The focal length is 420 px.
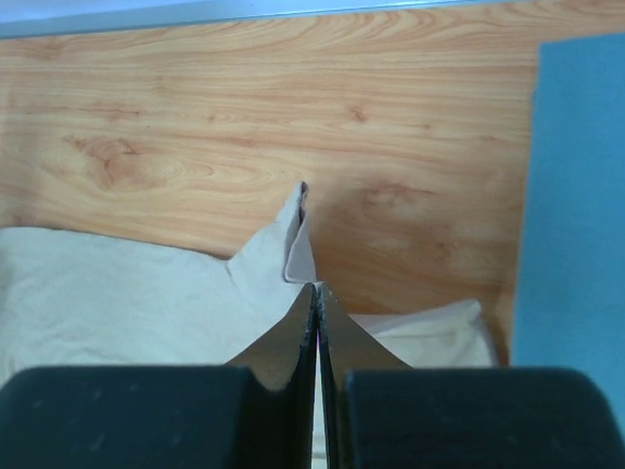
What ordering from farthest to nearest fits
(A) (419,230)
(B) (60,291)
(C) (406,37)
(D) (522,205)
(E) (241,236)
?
(B) (60,291) → (E) (241,236) → (C) (406,37) → (A) (419,230) → (D) (522,205)

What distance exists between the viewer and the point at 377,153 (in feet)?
1.064

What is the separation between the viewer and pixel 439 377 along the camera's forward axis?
3.4 cm

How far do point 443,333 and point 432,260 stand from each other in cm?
5.2

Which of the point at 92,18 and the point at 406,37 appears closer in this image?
the point at 406,37

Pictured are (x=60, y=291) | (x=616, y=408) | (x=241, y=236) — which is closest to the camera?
(x=616, y=408)

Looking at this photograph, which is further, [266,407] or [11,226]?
[11,226]

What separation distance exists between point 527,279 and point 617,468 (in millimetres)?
230

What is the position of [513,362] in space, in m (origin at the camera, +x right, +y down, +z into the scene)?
(0.115, 0.073, 0.236)

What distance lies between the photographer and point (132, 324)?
407 millimetres

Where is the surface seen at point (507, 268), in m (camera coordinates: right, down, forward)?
(0.128, 0.023, 0.272)

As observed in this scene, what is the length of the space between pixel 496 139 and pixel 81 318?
42.7 cm

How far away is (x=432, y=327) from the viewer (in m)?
0.272

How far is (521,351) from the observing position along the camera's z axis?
9.20 inches

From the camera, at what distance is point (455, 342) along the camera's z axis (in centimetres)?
26.7

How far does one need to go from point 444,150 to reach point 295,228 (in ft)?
0.399

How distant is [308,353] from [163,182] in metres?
0.368

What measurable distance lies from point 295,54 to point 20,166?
395mm

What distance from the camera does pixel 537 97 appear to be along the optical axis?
249mm

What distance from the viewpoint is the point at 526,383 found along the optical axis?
34 millimetres

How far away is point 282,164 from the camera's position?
360 millimetres

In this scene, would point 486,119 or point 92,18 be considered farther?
point 92,18

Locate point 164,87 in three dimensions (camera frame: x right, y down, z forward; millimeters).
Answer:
(-154, -152, 439)
